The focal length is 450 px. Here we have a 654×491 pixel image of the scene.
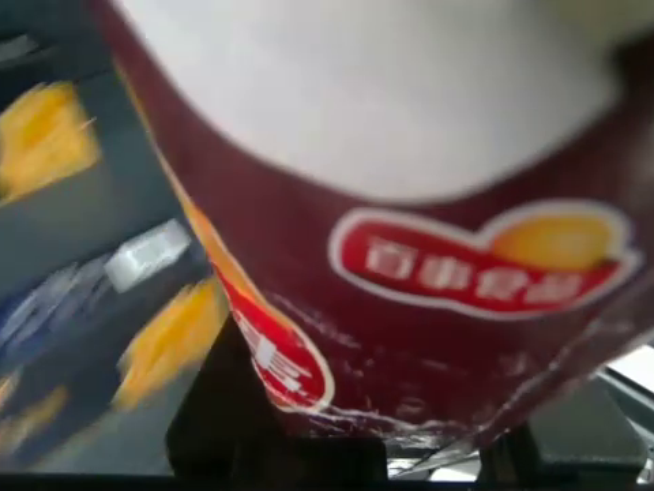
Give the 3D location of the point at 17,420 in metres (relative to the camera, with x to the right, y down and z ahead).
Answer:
(-0.151, 0.085, 0.221)

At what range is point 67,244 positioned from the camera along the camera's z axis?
0.339m

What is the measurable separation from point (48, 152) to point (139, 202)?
78mm

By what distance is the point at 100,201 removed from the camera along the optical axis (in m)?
0.366

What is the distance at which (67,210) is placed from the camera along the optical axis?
1.175ft

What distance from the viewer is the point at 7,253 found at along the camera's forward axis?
13.00 inches

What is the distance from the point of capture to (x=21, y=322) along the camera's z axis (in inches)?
7.59

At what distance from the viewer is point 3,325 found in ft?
0.627

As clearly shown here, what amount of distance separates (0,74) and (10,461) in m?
0.243

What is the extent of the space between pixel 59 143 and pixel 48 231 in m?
0.071

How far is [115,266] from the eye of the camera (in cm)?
21.3

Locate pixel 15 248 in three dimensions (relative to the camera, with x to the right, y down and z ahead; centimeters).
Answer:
(-22.7, 0.3, 33.3)

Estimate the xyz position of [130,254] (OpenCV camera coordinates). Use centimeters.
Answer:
(-9.3, 0.4, 21.7)

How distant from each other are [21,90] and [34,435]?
232mm

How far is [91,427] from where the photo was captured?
0.268m

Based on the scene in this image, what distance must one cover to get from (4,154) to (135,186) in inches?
3.57

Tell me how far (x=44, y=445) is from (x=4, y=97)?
0.231 meters

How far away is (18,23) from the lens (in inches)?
12.70
